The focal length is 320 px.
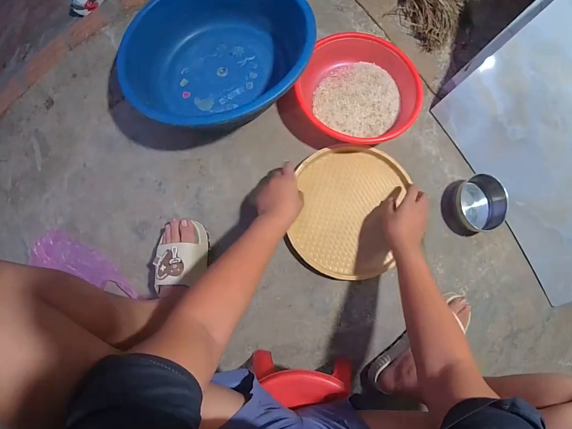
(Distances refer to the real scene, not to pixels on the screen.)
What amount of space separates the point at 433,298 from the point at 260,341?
14.32 inches

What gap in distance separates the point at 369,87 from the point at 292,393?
631 millimetres

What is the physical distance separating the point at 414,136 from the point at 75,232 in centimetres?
80.2

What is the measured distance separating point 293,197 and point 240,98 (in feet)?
0.94

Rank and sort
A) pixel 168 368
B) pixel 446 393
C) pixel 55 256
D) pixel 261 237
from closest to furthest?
pixel 168 368 → pixel 446 393 → pixel 261 237 → pixel 55 256

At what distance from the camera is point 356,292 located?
61.3cm

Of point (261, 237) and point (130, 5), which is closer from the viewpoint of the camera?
point (261, 237)

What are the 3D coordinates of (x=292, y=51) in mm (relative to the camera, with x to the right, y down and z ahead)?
(5, -348, 626)

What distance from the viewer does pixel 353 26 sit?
2.280ft

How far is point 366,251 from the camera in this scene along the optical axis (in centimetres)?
60.9

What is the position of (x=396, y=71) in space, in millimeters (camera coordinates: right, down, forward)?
(249, -333, 660)

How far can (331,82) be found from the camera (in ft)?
2.18

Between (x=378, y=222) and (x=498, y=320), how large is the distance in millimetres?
377

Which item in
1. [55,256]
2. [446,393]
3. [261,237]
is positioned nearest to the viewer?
[446,393]

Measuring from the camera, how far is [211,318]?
345 mm

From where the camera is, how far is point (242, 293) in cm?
39.6

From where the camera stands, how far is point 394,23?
68.0 centimetres

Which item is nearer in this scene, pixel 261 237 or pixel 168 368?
pixel 168 368

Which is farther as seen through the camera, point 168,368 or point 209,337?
point 209,337

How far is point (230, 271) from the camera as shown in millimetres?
399

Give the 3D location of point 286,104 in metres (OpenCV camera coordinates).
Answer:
(-0.002, -0.238, 0.673)

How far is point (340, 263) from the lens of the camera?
2.003 feet

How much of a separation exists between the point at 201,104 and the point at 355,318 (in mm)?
560
